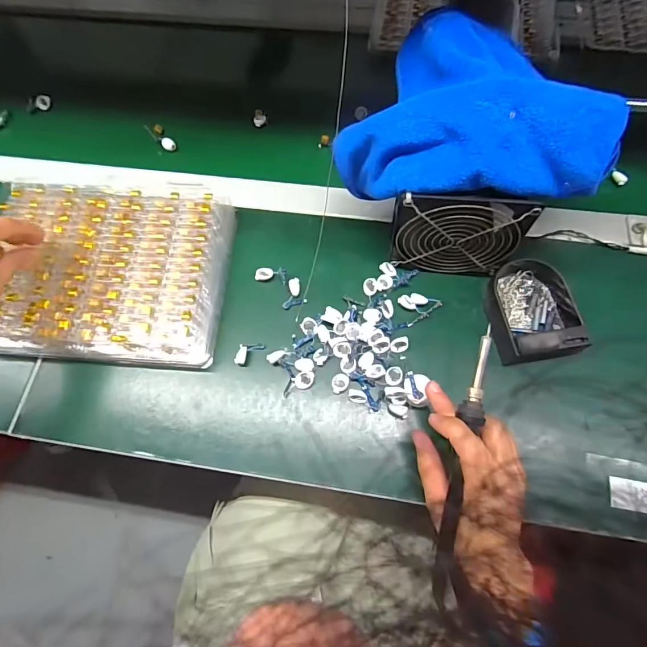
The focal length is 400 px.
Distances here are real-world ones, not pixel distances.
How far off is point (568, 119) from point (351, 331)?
9.69 inches

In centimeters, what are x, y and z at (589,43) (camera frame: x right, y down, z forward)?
(37.2, -39.1, 56.0)

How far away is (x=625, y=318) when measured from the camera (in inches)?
18.08

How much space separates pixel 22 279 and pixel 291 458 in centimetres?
33.5

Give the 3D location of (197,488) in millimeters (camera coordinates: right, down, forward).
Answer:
(-378, 496, 1201)

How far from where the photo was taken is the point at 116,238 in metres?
0.43

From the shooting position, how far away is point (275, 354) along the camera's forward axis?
0.41 meters

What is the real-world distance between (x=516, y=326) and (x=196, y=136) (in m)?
1.25

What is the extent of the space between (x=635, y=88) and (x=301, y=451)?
2.202 ft

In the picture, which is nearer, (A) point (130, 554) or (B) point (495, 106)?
(B) point (495, 106)

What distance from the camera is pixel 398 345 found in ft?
1.34

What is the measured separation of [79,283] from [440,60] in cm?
40.3

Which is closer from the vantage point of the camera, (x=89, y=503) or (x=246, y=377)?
(x=246, y=377)

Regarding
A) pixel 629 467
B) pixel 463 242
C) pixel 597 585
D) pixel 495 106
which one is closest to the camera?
pixel 495 106

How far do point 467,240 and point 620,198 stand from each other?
0.27 m

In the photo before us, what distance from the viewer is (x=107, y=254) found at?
1.402 feet

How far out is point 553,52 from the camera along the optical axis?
55.0 centimetres

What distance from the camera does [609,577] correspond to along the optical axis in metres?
0.51

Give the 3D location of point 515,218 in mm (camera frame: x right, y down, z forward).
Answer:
(166, -91, 347)

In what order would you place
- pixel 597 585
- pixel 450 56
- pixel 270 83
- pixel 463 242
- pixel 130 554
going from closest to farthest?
pixel 450 56 < pixel 463 242 < pixel 597 585 < pixel 130 554 < pixel 270 83

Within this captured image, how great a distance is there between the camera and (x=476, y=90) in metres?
0.30

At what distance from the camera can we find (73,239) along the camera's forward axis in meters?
0.43

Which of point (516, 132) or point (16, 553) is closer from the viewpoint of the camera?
point (516, 132)
